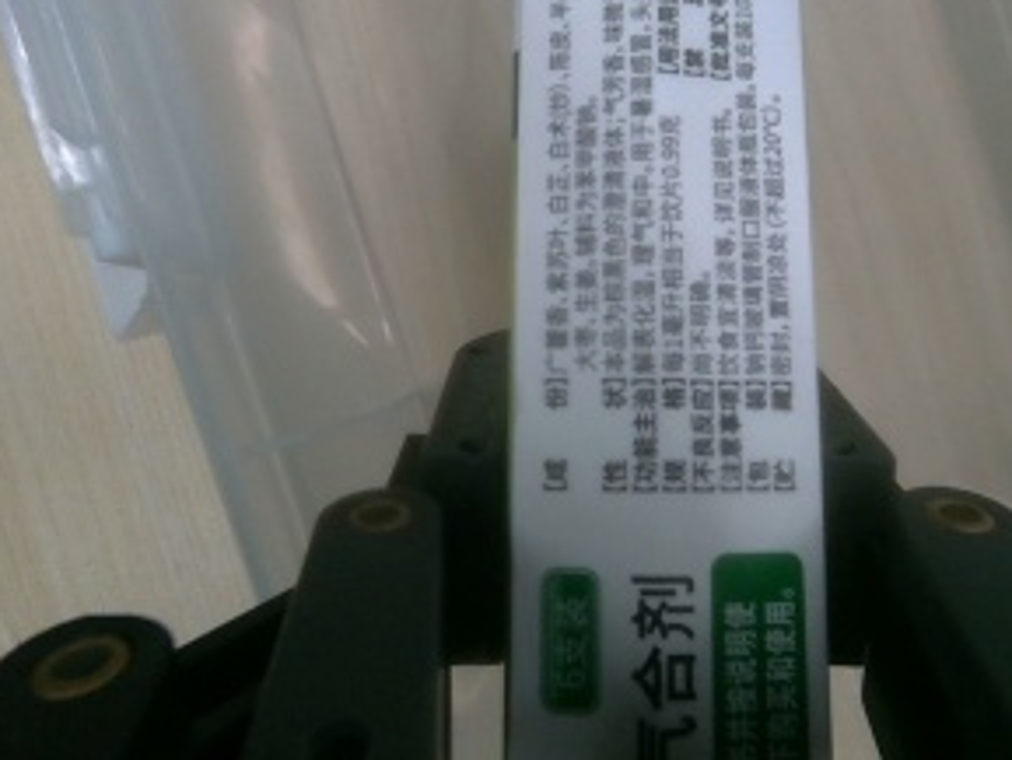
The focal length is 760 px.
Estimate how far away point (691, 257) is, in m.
0.075
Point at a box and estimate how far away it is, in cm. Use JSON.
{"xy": [660, 271], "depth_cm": 7.5}
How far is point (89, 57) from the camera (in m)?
0.199
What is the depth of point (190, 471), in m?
0.204
